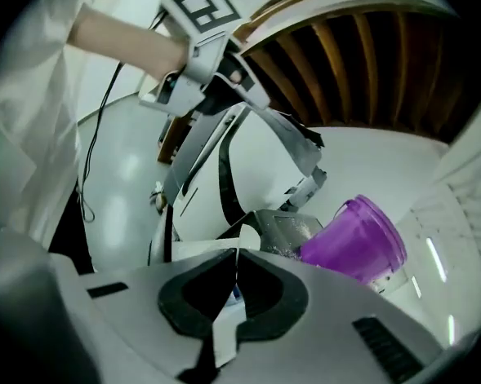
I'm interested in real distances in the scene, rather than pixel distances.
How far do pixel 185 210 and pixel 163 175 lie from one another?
0.871m

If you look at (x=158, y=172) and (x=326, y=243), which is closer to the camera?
(x=326, y=243)

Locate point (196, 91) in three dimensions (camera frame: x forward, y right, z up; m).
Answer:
(0.116, -0.052, 0.118)

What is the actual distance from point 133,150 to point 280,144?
164.8cm

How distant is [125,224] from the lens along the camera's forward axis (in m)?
0.673

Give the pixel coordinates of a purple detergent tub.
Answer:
(357, 238)

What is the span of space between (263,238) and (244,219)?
0.195 feet

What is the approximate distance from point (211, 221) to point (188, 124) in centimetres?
122.9

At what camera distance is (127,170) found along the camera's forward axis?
959mm

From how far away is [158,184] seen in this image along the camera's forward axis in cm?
100.6

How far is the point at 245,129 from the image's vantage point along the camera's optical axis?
0.442m

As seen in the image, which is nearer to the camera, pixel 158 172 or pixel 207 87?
pixel 207 87

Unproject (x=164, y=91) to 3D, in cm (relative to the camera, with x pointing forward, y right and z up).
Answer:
(10.6, -8.9, 11.8)

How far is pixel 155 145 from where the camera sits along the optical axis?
1.485 meters

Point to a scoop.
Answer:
(220, 331)

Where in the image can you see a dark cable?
(96, 131)

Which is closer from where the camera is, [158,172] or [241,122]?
[241,122]

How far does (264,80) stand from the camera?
1.015 m

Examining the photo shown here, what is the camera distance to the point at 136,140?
1.277 metres

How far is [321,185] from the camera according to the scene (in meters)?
1.079
